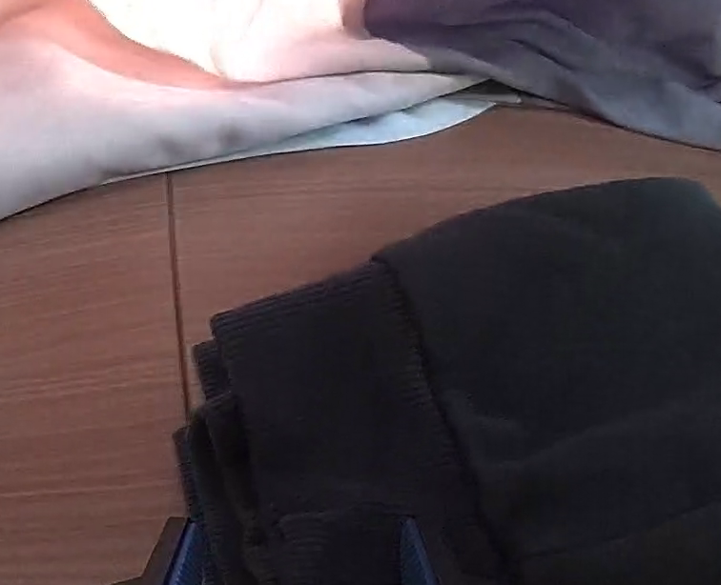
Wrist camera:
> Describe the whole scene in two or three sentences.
A dark fabric item with a ribbed band lies on a brown wood-grain surface, with blue-edged gripper fingers at the bottom of the view. Across the top is loosely draped fabric, pale on the left and purplish-grey on the right. A dark seam line runs down the wood surface on the left.
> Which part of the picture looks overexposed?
The pale fabric at the top
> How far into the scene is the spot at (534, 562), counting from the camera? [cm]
11.2
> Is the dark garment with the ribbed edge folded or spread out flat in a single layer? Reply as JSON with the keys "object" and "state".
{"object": "dark garment with ribbed edge", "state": "folded"}
